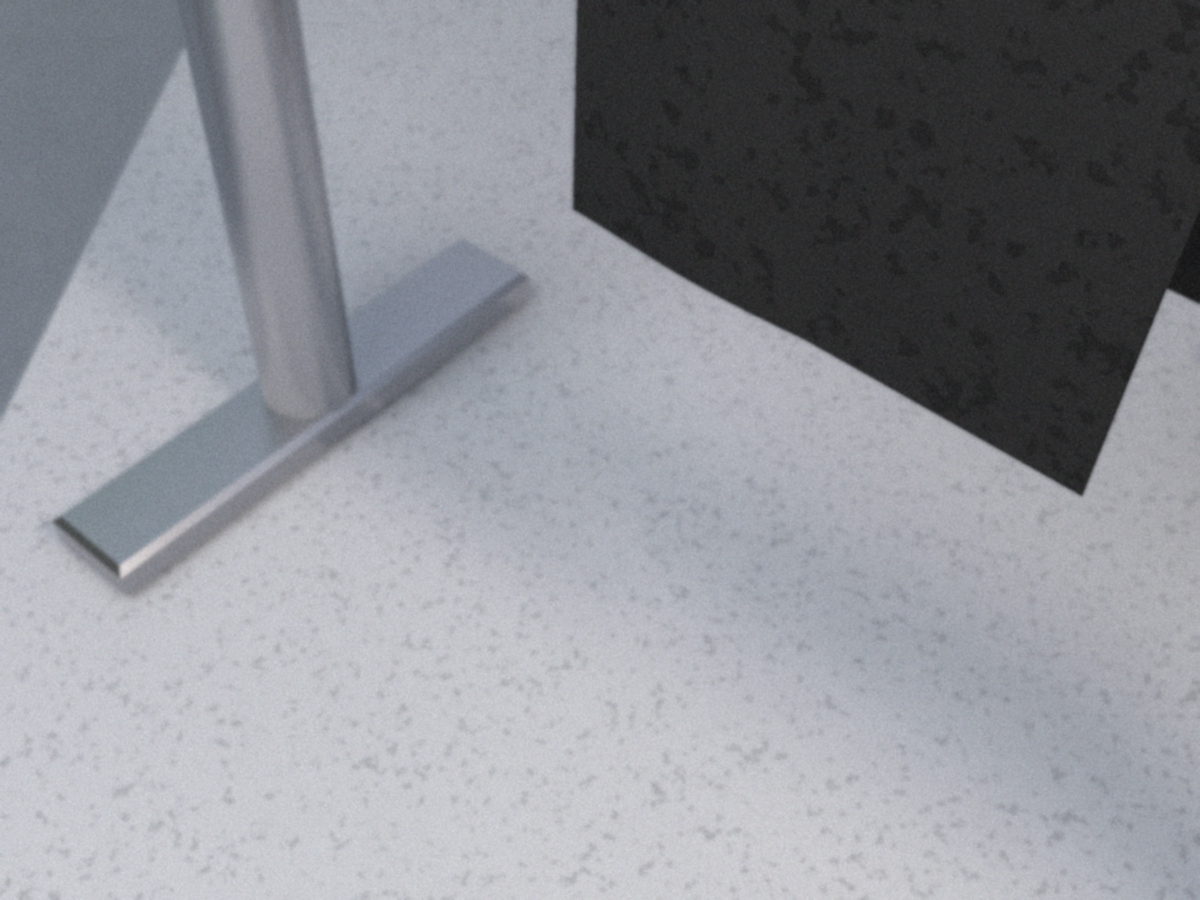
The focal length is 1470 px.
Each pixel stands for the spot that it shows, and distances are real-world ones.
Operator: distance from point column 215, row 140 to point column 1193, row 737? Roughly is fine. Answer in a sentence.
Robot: Point column 1193, row 737 lies at a distance from point column 215, row 140 of about 0.28 m.
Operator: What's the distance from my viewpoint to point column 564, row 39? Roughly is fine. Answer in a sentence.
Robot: Looking through the camera, point column 564, row 39 is about 0.58 m away.
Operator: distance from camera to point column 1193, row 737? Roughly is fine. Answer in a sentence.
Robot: The distance from the camera to point column 1193, row 737 is 0.37 m.
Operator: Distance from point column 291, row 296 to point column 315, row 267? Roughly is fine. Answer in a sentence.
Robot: The straight-line distance between point column 315, row 267 and point column 291, row 296 is 0.01 m.
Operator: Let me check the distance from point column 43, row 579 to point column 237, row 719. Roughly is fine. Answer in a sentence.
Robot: Going straight from point column 43, row 579 to point column 237, row 719 covers 0.07 m.
